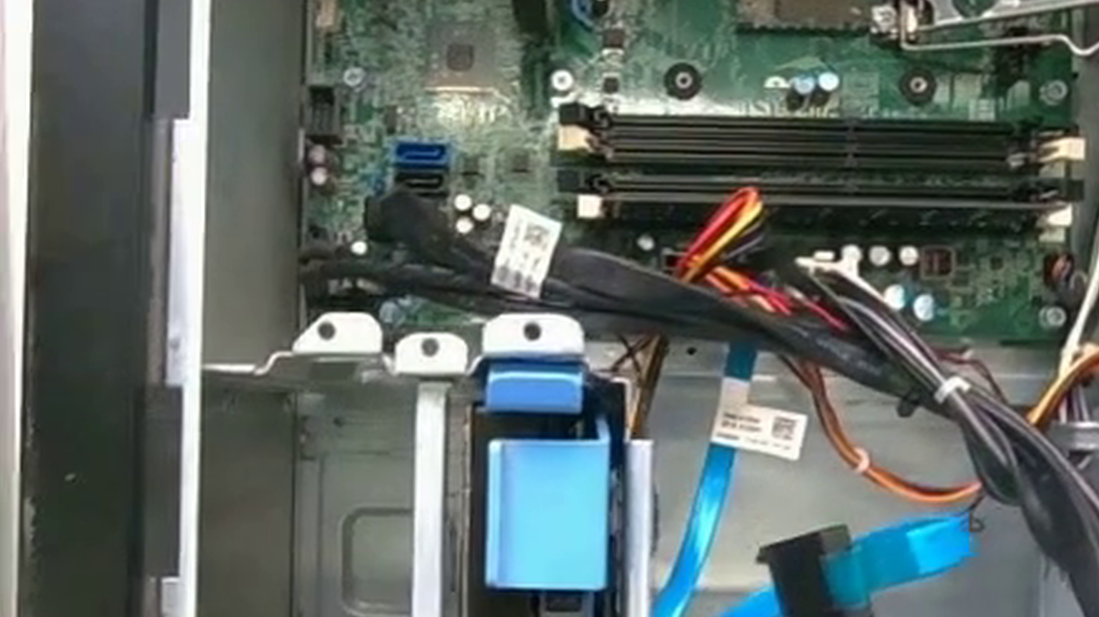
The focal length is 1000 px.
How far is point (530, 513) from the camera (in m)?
0.17
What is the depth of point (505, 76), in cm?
31.7
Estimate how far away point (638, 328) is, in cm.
25.4
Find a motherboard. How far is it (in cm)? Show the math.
Position in the image: (603, 11)
Opposite edges: (311, 62), (1073, 67)
Span in pixels = √((1073 - 311)² + (67 - 62)²) = 762 px
Physical span ≈ 24.3 cm
Distance from the camera = focal length · physical span / span in pixels = 1000 · 24.3 / 762 = 31.9 cm
